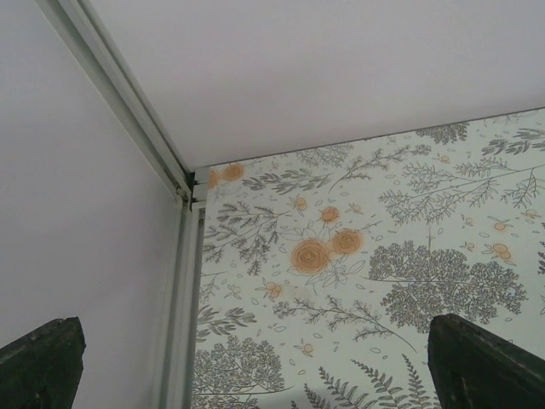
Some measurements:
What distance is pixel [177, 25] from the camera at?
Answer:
353 millimetres
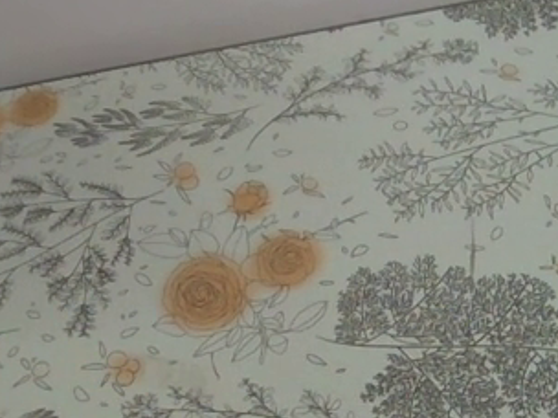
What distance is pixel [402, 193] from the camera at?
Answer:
398 millimetres
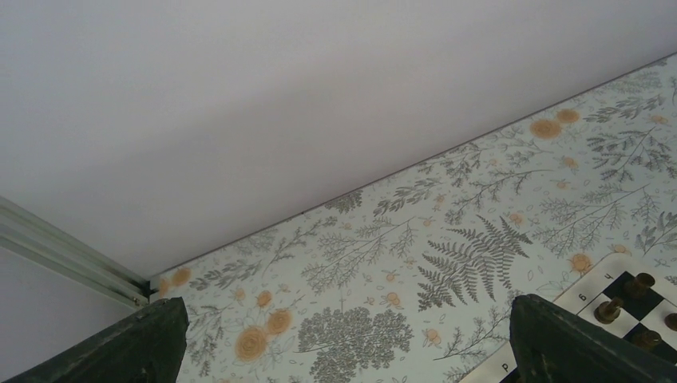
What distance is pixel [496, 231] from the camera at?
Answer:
419 millimetres
